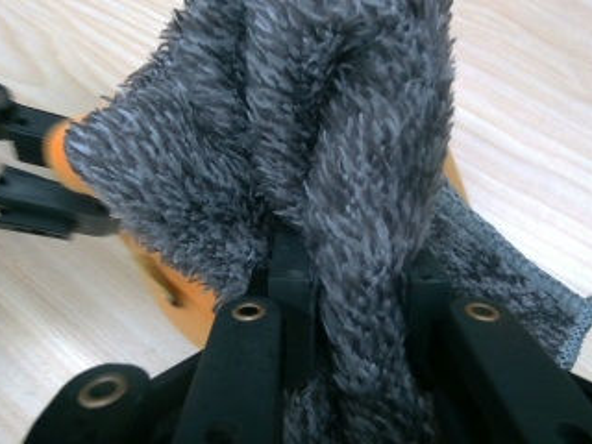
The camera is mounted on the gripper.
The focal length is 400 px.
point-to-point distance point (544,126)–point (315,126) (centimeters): 20.1
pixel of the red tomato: Not visible.
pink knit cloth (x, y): Not in view.
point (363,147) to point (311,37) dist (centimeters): 2.2
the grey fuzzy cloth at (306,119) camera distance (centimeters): 8.0
